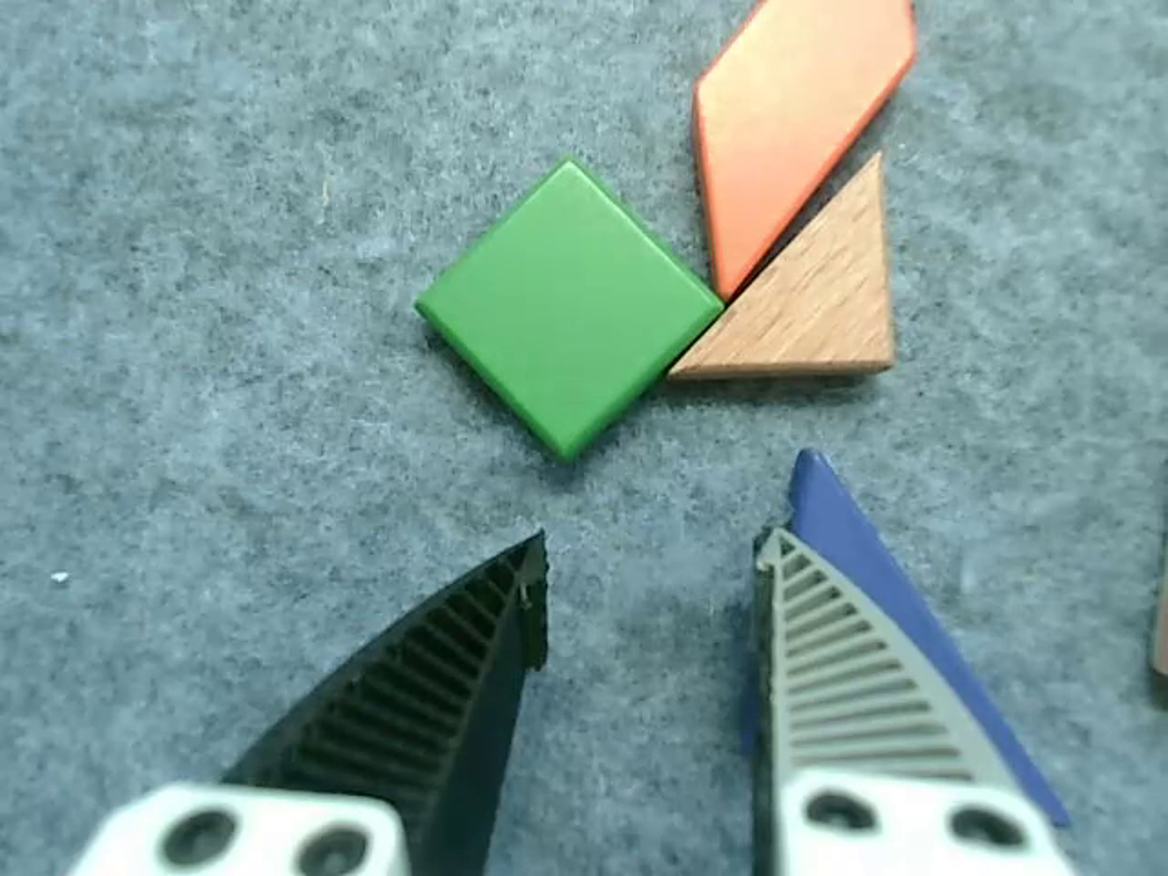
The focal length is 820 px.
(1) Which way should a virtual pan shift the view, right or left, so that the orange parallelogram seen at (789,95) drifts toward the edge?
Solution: left
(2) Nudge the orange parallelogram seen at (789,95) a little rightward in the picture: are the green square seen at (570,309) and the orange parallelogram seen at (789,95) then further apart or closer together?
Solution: further apart
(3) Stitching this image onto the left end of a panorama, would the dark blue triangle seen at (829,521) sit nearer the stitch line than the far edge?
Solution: yes
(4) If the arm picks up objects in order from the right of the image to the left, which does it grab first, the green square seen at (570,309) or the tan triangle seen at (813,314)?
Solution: the tan triangle
